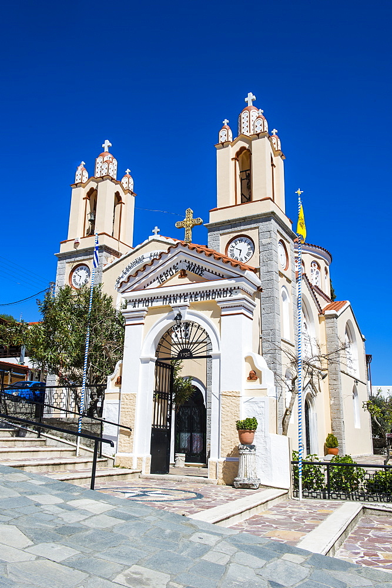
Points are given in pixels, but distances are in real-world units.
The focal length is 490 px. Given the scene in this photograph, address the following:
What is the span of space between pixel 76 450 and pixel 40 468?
109 inches

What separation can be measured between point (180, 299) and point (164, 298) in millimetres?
507

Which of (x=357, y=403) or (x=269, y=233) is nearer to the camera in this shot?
(x=269, y=233)

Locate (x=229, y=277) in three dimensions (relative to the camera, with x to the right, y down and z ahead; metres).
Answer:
(0.87, -0.43, 12.59)

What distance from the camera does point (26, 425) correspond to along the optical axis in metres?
13.4

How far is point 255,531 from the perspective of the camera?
23.0ft

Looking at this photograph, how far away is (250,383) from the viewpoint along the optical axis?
1184 centimetres

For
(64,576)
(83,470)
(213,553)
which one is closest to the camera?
(64,576)

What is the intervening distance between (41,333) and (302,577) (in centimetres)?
1457

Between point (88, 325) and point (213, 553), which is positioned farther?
point (88, 325)

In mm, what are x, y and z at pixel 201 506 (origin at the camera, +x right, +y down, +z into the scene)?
(89, 3570, 8164)

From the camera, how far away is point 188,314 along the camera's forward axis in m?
13.0

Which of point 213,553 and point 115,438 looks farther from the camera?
point 115,438

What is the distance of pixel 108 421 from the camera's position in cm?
1226

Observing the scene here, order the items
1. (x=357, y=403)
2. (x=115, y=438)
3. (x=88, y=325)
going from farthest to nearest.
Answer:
(x=357, y=403), (x=88, y=325), (x=115, y=438)

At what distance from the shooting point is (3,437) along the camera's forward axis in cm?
1206

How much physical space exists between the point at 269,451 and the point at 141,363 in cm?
417

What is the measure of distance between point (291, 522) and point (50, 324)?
40.1 feet

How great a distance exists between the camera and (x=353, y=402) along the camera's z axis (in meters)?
26.5

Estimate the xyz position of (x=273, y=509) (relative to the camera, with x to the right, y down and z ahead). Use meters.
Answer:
(1.48, 4.11, 9.27)

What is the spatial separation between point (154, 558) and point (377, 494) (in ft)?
25.0

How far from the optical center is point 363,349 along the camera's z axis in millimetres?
29625

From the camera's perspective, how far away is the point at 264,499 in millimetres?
9281
